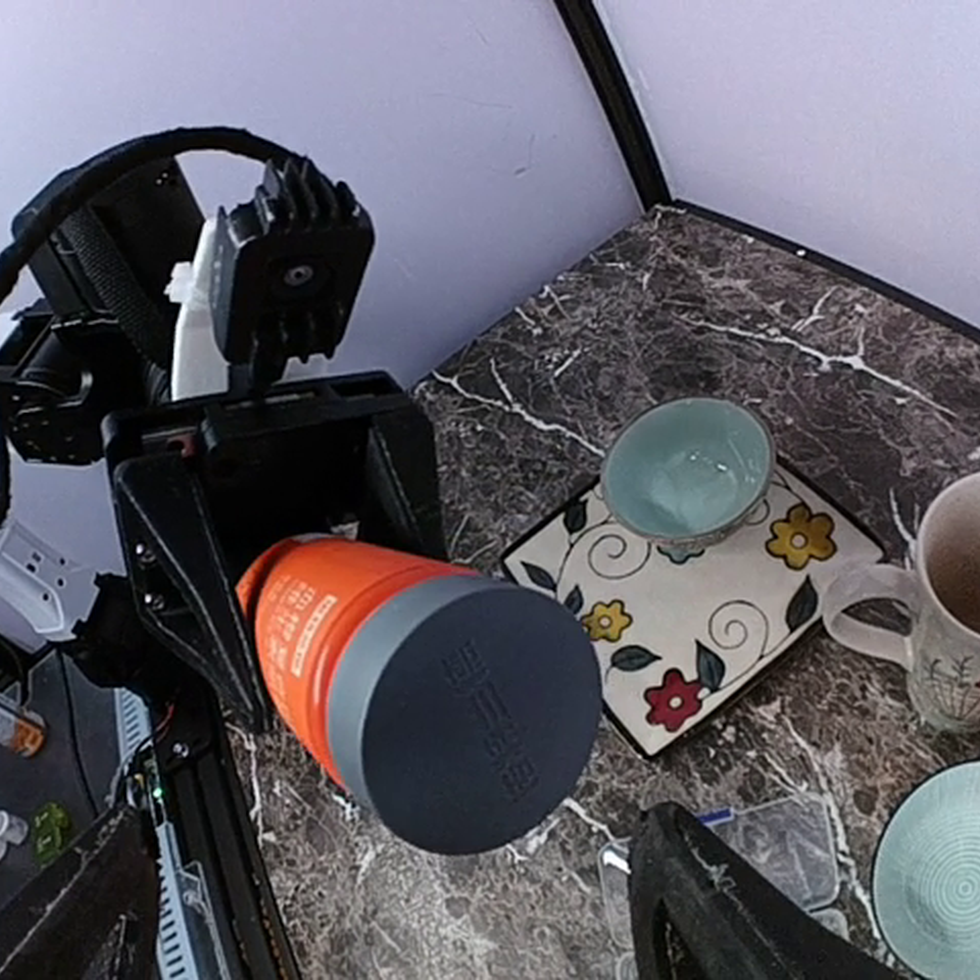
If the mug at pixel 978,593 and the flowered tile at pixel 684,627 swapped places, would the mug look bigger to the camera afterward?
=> No
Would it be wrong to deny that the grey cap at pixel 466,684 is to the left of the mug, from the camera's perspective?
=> Yes
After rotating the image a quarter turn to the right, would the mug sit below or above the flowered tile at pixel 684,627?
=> Below
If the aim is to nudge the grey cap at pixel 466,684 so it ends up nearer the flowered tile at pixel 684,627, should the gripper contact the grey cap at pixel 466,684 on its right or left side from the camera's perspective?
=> Left
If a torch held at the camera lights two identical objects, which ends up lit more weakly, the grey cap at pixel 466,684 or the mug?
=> The mug
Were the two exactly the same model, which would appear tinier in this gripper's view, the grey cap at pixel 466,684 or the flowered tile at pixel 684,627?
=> The flowered tile
